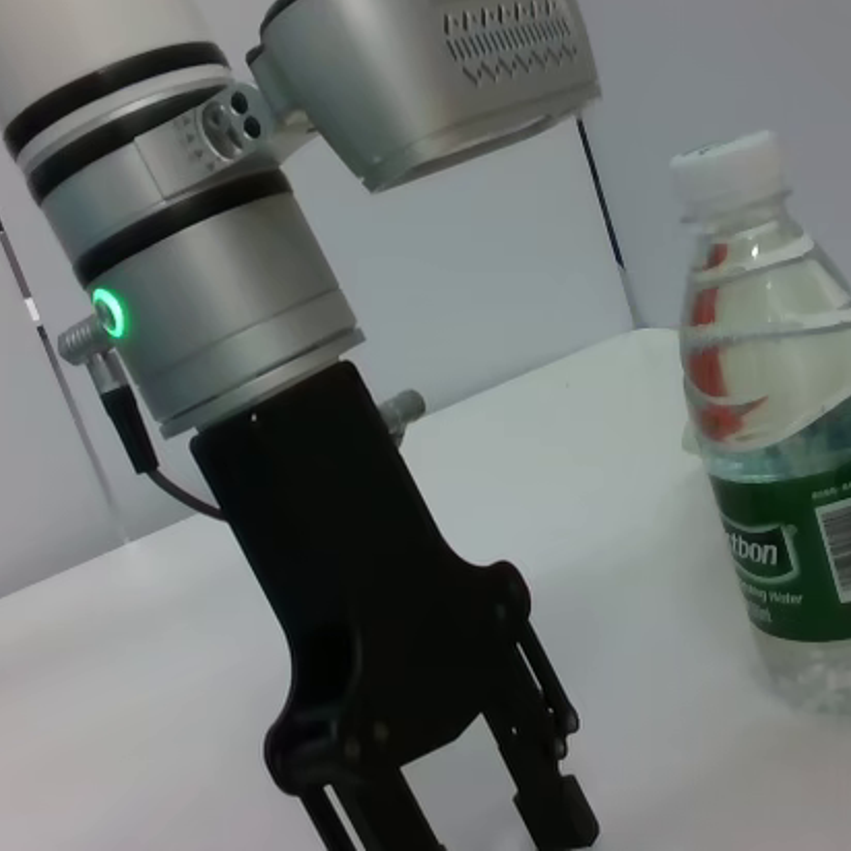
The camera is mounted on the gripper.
**Question:** depth from camera for the bottle
I need it in meters. Format: JSON
**Answer:** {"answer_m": 0.362}

**Question:** Planning a pinch grasp on the cap at (721, 178): how wide is it, in meters? Format: JSON
**Answer:** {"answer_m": 0.019}

**Question:** Roughly how far is the bottle at (790, 397) from the cap at (721, 178) in the actual scene, in meters? Format: JSON
**Answer:** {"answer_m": 0.066}

